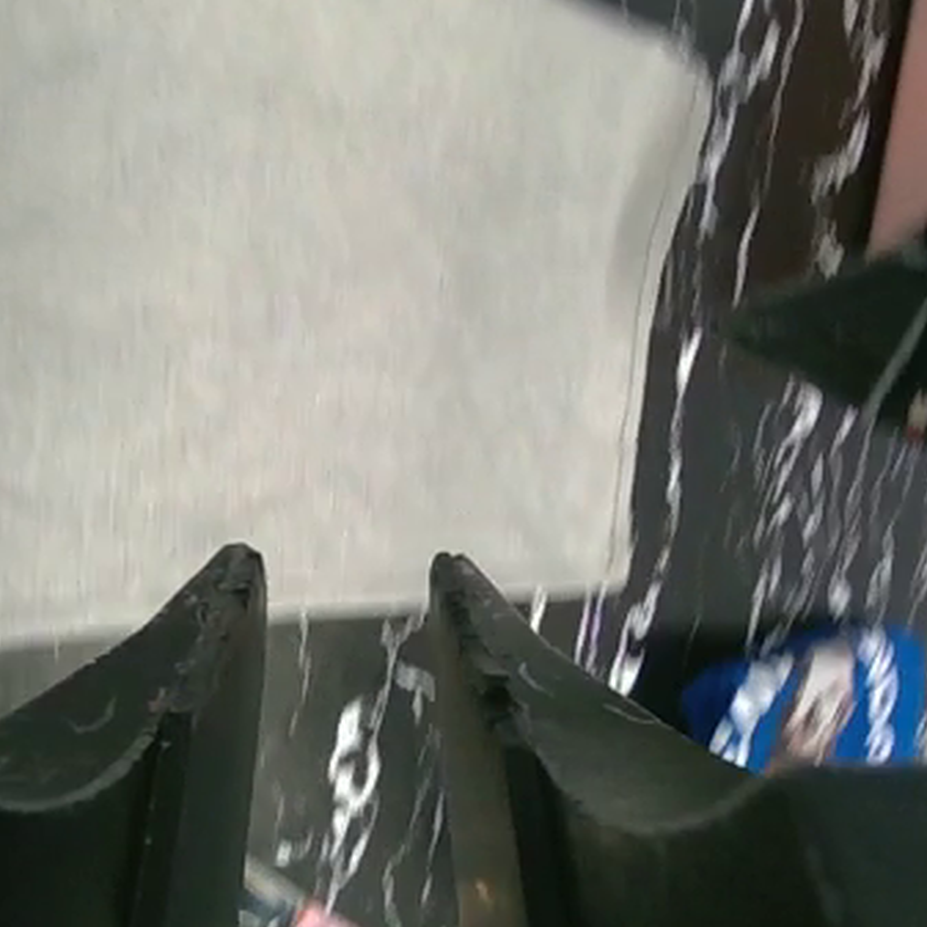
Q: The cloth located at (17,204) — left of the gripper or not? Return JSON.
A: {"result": true}
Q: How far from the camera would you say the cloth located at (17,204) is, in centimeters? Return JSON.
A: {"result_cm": 29.9}
